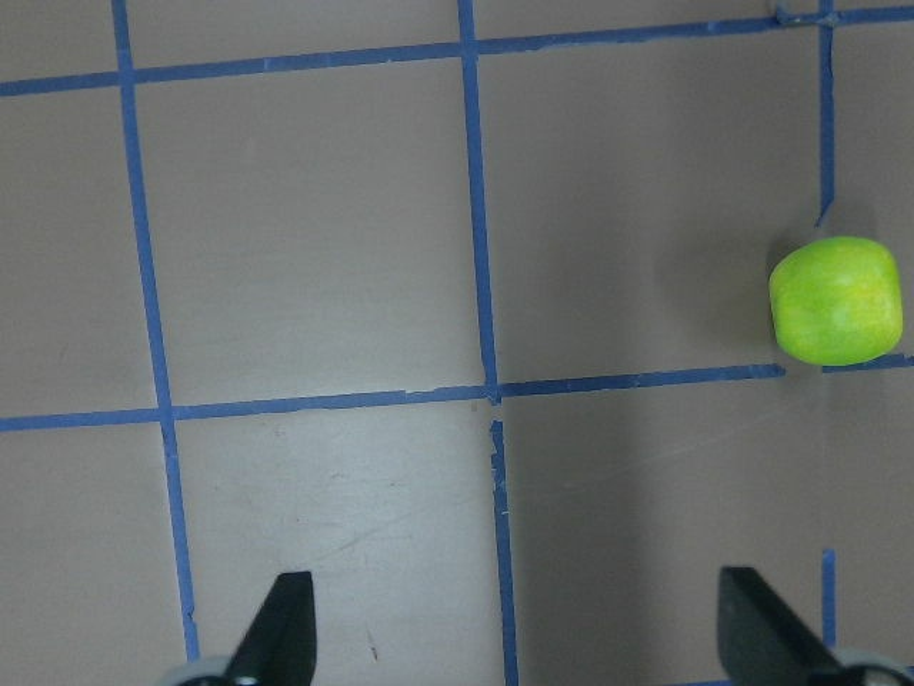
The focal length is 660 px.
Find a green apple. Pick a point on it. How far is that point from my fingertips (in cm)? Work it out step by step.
Where the fingertips would meet: at (512, 583), depth ≈ 16.0 cm
Green apple: at (836, 289), depth ≈ 40.4 cm
Ahead = object depth - fingertip depth = 40.4 - 16.0 = 24.4 cm
Right of the fingertips ≈ 21.7 cm
Down from the fingertips ≈ -9.2 cm
Straight-line distance = sqrt(ahead^2 + right^2 + down^2) = sqrt(24.4^2 + 21.7^2 + (-9.2)^2) = 33.9 cm
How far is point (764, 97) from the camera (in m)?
0.455
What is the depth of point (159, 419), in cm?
48.6
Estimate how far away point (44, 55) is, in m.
0.459
